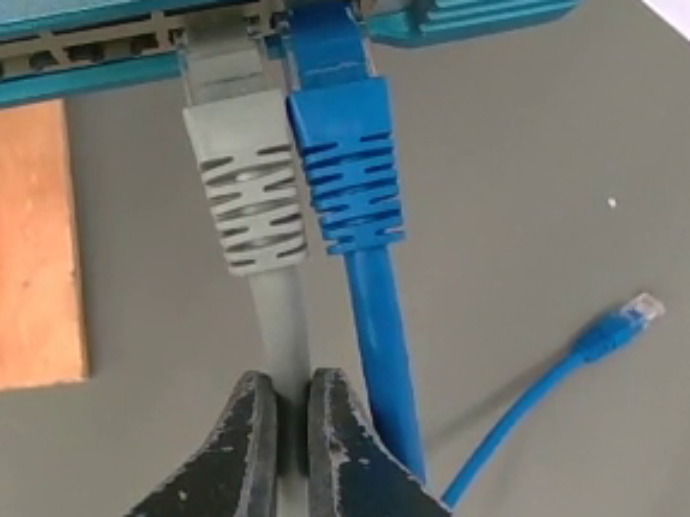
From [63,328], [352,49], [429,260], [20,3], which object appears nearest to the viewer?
[20,3]

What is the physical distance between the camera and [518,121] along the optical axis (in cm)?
43.1

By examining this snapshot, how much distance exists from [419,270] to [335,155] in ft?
0.918

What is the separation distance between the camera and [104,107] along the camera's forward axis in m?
0.405

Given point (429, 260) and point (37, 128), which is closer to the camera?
point (37, 128)

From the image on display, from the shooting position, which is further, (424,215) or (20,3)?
(424,215)

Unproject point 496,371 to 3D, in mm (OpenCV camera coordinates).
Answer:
(66, 50, 415)

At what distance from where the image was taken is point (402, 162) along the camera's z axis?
421 mm

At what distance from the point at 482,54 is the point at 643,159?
8.9 centimetres

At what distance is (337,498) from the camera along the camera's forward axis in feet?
0.330

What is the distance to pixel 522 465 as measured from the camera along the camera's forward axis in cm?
41.1

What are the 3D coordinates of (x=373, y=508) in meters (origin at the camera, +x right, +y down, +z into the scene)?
(0.003, 0.026, 0.098)

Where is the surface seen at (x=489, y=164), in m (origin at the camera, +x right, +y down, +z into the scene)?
(0.065, -0.042, 0.426)

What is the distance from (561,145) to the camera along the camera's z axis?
0.432 m

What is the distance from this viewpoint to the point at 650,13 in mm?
447

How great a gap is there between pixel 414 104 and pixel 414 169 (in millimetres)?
30

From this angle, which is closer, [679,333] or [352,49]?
[352,49]

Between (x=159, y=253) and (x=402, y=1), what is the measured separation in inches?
10.55

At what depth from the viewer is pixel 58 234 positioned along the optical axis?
0.387m

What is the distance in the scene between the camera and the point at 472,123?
42.8cm

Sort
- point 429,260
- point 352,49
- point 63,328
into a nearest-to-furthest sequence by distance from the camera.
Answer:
point 352,49 < point 63,328 < point 429,260

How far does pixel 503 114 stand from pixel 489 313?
3.59 inches

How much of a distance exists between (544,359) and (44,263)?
0.717 feet
